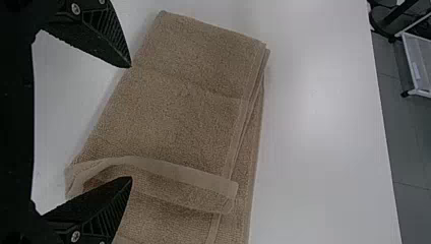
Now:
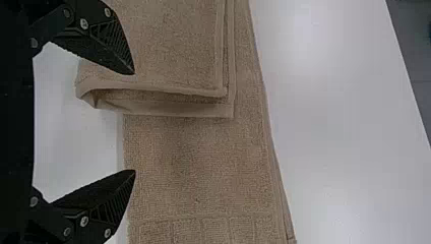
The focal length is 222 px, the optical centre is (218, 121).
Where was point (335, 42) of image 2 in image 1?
[329, 206]
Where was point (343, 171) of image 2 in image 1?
out of view
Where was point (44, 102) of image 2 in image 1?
out of view
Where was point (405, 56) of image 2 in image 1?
[408, 158]
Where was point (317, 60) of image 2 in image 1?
[304, 227]
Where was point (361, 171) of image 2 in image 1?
out of view
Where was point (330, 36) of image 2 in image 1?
[325, 197]
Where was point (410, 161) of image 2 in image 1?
out of view
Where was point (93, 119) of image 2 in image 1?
out of view
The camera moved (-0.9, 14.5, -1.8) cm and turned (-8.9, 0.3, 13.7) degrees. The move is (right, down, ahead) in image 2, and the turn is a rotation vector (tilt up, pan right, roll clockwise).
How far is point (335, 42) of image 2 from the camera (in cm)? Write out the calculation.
Match in image 1: (329, 206)
Lens distortion: small
With the camera's turn undone = (329, 206) rotated by (8.9, -0.3, -13.7) degrees = (336, 142)
Disparity in y = 142 - 42 = 100 px
Pixels from centre = 142 - 121 = 21 px
Depth = (focal length * move down - pixels from centre * move ahead) / disparity = (222 * 14.5 - 21 * (-1.8)) / 100 = (3219 - (-37.8)) / 100 = 3256.8 / 100 = 32.6 cm
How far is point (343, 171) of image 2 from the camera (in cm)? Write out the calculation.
Match in image 1: out of view, so can't triangulate
Depth by eye: about 27.1 cm
